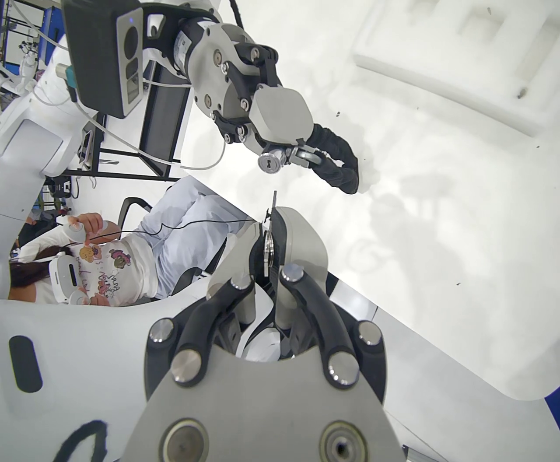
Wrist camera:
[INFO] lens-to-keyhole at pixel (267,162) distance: 17 cm
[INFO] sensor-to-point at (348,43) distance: 38 cm
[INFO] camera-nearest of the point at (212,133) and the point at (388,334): the point at (212,133)
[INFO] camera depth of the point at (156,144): 117 cm
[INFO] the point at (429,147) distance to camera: 33 cm
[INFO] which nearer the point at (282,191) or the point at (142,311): the point at (142,311)
